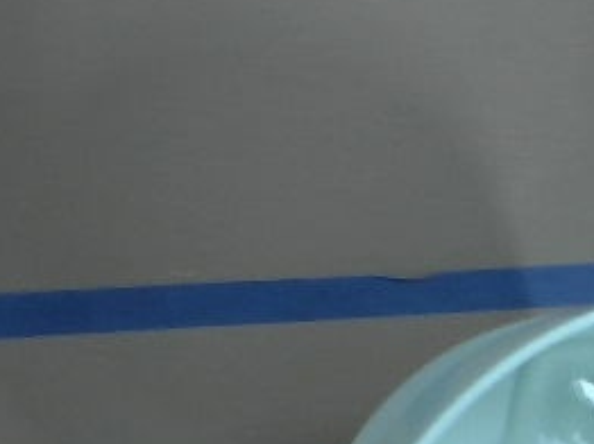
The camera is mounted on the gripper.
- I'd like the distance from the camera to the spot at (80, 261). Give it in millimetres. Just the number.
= 235
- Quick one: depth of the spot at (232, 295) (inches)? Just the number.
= 9.5
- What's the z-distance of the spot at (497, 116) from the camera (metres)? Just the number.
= 0.252
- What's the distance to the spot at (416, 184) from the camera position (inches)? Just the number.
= 9.8
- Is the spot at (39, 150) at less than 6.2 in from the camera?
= no
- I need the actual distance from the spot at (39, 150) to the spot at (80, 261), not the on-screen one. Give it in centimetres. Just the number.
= 2.6
